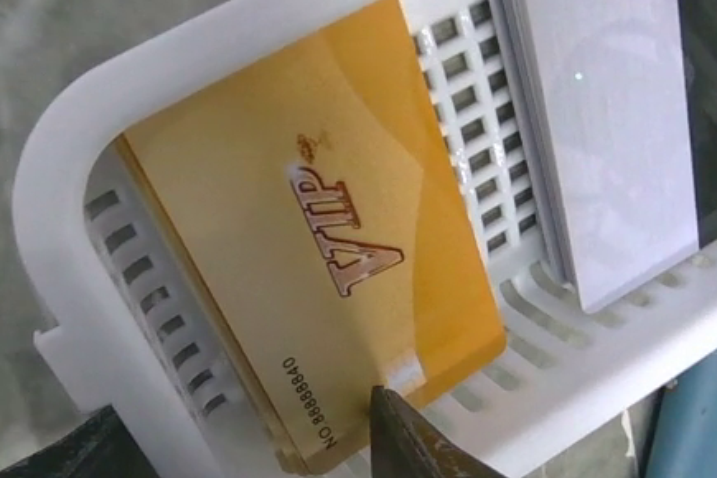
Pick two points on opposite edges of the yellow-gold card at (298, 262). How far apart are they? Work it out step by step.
Physical size ≈ 5.5 cm
Endpoints: (209, 308), (455, 182)
Size in the image = sqrt((455 - 209)^2 + (308 - 182)^2) = 276 px
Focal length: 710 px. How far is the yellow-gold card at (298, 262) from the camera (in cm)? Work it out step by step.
Depth = focal length * physical size / size in the image = 710 * 5.5 / 276 = 14.1 cm
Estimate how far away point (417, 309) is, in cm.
15.0
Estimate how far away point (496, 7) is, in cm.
13.6
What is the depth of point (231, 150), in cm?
12.4
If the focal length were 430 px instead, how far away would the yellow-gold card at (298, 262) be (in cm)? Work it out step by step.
Depth = focal length * physical size / size in the image = 430 * 5.5 / 276 = 8.6 cm
